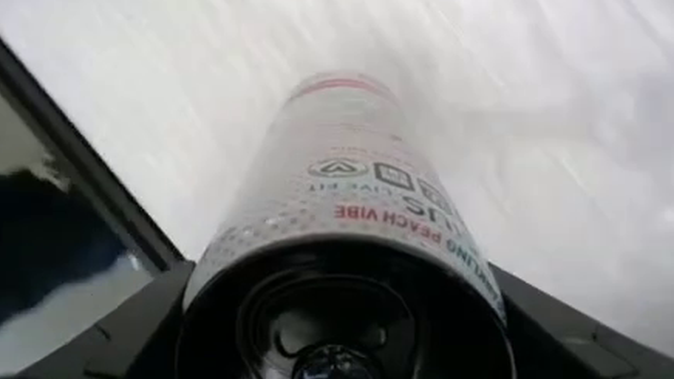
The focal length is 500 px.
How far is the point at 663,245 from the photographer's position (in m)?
0.240

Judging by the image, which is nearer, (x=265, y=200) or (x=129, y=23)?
(x=265, y=200)

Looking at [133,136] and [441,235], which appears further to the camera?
[133,136]

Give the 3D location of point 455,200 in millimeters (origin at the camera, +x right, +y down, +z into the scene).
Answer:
(55, 5, 247)

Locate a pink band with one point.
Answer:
(340, 84)

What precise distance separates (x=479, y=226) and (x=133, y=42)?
194mm

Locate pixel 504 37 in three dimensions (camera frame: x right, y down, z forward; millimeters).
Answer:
(72, -65, 227)

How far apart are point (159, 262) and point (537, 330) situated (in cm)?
23.5

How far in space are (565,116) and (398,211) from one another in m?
0.183

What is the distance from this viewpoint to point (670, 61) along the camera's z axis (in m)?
0.222

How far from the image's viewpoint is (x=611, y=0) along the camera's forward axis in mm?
220

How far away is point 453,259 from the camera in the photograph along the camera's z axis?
72 mm

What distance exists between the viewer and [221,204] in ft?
0.861

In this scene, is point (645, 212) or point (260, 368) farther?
point (645, 212)

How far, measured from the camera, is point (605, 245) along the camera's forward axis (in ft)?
0.797

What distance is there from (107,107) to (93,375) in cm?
23.4

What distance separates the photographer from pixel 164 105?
0.833 ft

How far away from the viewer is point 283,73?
0.797 ft
